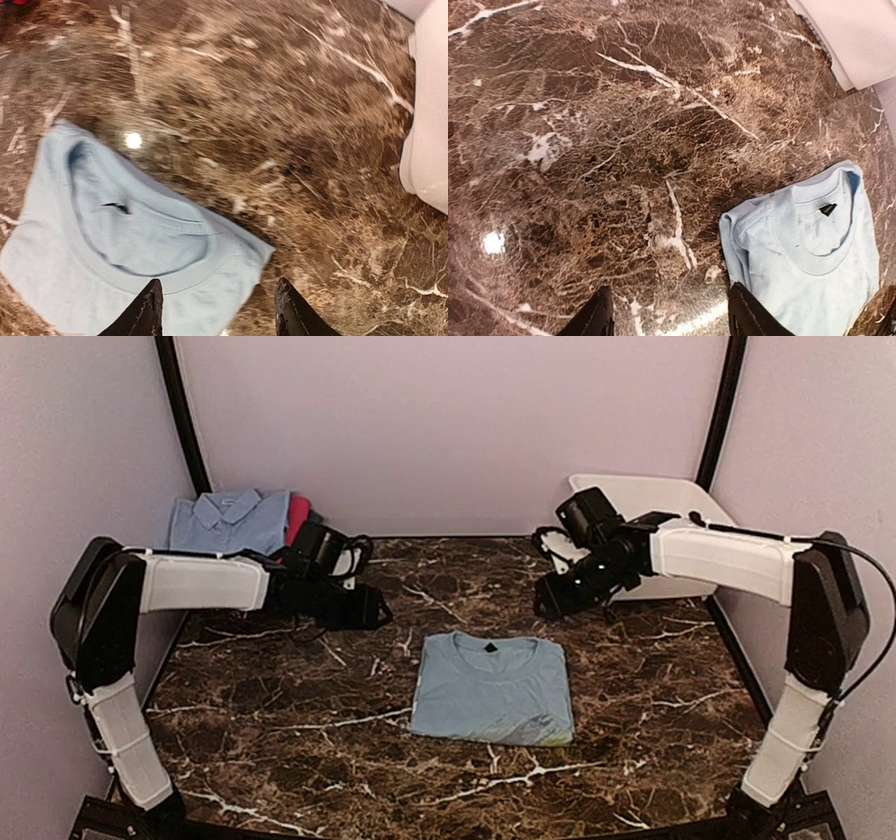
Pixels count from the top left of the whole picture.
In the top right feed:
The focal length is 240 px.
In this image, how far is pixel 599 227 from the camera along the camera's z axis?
157 mm

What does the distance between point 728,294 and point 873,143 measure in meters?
0.42

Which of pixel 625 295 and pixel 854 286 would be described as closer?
pixel 625 295

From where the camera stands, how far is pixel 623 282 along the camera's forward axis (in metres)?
0.15

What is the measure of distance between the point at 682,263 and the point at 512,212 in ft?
0.42

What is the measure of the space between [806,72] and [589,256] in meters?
0.35

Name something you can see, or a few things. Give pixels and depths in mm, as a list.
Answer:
- tee [812, 259]: 187 mm

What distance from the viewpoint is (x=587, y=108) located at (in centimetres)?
17.1

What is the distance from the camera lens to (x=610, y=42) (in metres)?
0.19

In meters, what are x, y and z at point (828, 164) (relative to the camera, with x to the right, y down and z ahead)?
(0.208, -0.006, 0.261)

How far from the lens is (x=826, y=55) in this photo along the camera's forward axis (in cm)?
33.8

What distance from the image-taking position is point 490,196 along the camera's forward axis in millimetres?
134

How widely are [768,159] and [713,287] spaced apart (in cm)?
13.1

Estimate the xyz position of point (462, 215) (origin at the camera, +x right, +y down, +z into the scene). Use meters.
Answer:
(-0.142, 0.033, 0.123)

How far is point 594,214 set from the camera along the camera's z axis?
0.16 meters

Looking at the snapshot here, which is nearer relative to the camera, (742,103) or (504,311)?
(504,311)

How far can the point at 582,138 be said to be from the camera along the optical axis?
166 millimetres
